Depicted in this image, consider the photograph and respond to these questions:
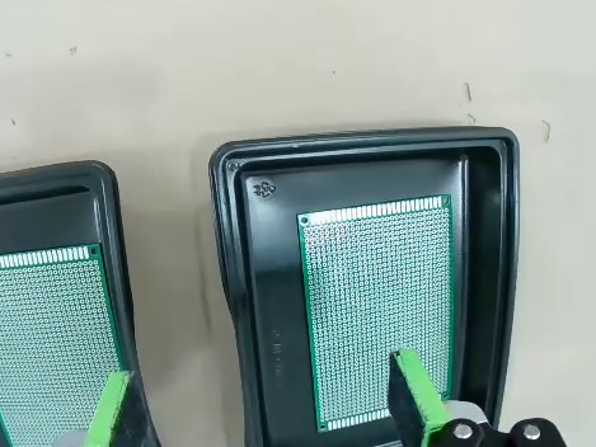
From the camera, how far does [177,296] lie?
20.4cm

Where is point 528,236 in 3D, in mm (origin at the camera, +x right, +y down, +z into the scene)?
(132, 7, 241)

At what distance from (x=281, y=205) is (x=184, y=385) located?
100 millimetres

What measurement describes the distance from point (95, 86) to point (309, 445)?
0.212 m

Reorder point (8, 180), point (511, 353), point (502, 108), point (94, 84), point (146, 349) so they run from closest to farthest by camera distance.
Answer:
1. point (8, 180)
2. point (94, 84)
3. point (146, 349)
4. point (502, 108)
5. point (511, 353)

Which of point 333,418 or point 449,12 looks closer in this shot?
point 449,12

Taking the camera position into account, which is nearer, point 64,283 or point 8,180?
point 8,180

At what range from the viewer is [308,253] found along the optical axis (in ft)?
0.701

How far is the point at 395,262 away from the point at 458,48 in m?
0.114

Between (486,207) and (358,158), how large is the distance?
7.0 cm

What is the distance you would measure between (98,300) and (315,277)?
0.102m

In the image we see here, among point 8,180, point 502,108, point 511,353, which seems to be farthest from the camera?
point 511,353

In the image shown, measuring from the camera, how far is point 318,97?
203mm

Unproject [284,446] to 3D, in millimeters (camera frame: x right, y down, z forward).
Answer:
(-7, 121, 229)

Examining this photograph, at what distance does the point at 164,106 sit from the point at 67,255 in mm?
79

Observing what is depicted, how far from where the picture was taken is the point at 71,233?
18.7cm

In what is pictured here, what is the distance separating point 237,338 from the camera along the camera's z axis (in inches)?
7.78

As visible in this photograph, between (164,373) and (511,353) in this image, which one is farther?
(511,353)

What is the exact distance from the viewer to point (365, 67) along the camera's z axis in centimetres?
20.5

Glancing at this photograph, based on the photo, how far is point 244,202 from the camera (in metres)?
0.198

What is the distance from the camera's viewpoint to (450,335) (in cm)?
23.8

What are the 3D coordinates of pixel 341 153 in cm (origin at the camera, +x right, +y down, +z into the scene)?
(1.8, -2.9, 18.6)

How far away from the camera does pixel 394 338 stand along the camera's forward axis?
0.758ft
